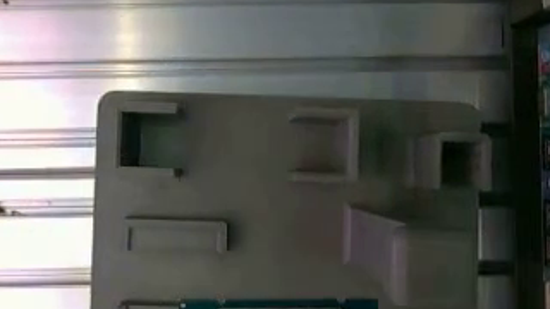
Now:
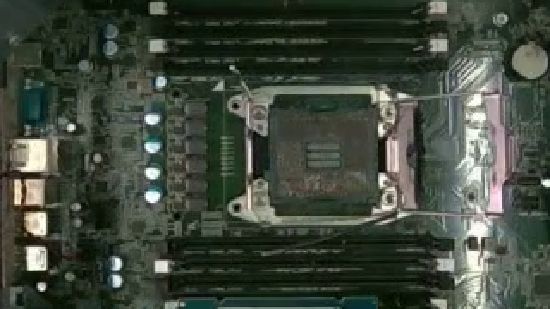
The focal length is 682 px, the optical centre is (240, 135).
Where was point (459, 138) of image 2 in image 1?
out of view
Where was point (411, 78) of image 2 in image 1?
out of view
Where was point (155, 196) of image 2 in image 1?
out of view
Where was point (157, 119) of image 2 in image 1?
out of view
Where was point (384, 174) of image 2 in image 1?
out of view
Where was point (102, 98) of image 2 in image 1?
out of view
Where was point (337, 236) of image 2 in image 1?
out of view
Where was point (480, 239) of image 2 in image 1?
out of view
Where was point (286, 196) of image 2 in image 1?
out of view
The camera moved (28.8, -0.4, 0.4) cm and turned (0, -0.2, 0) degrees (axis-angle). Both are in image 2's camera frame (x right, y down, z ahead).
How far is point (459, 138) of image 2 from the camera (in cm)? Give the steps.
In image 1: out of view, so can't triangulate
Estimated depth ≈ 37.4 cm
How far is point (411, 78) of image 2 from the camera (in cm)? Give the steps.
In image 1: out of view, so can't triangulate
Estimated depth ≈ 37.5 cm
